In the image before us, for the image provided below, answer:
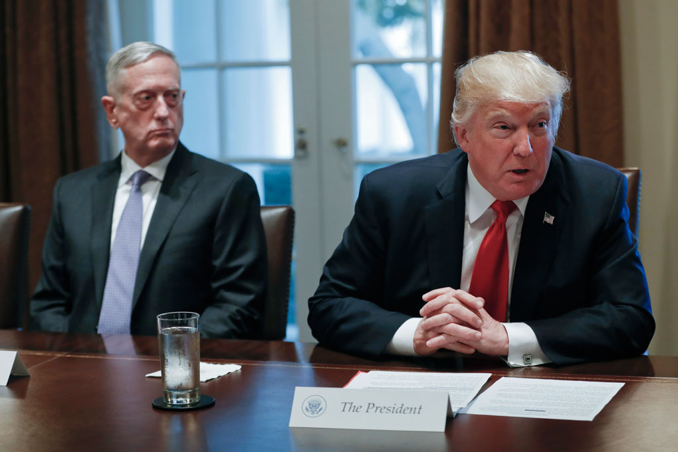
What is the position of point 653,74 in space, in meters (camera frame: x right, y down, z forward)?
(1.20, -0.58, 3.07)

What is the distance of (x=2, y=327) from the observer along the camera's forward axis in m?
2.40

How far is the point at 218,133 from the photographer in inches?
151

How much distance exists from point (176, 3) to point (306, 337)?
170cm

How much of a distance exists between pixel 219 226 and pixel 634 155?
1731mm

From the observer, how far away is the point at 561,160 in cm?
192

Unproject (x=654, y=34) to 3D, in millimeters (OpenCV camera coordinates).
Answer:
(1199, -730, 3053)

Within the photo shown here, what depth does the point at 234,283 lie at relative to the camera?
87.5 inches

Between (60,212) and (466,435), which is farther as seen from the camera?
(60,212)

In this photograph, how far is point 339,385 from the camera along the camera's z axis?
141cm

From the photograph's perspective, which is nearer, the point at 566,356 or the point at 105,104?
the point at 566,356

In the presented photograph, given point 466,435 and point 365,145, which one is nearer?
point 466,435

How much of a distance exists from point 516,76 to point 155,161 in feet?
3.93

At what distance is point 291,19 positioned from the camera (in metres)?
3.66

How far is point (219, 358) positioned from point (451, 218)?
63 cm

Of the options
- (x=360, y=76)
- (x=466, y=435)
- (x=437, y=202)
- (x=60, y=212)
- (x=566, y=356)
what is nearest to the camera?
(x=466, y=435)

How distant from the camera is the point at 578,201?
1823 mm

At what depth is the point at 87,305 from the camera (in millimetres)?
2340

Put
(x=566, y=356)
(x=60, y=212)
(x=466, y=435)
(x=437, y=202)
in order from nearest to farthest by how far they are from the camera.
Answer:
(x=466, y=435) < (x=566, y=356) < (x=437, y=202) < (x=60, y=212)

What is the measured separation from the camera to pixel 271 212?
2362 millimetres

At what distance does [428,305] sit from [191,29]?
8.61 ft

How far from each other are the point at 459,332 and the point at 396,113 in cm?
218

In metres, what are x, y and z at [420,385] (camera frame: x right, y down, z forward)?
(0.14, 0.27, 1.38)
